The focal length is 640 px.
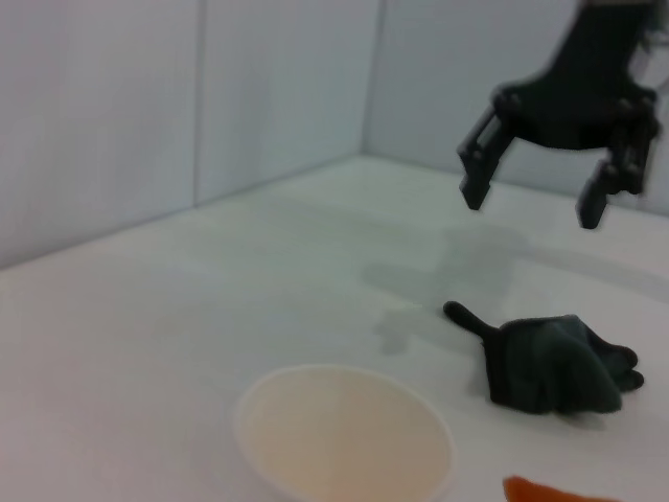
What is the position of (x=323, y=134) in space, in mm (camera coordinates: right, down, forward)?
(-5, -156, 831)

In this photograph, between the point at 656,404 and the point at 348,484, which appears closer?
the point at 348,484

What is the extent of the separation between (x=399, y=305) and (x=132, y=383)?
210mm

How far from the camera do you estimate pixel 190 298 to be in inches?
18.02

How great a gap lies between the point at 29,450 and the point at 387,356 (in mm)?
212

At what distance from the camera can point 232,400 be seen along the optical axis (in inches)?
13.86

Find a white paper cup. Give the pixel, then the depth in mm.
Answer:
(345, 439), 331 mm

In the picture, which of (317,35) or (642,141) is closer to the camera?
(642,141)

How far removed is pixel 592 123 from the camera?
0.362 m

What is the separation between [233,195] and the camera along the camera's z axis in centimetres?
69.4

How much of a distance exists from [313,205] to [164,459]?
1.382 feet

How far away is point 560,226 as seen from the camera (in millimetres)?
718

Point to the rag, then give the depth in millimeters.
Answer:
(549, 366), 373 millimeters

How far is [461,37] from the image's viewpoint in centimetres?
83.3

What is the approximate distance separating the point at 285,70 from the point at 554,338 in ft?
1.513

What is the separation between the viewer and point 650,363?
0.444 metres

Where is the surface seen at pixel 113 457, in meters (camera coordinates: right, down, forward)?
(-0.101, 0.096, 0.302)

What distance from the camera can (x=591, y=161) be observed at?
0.813m

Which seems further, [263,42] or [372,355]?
[263,42]
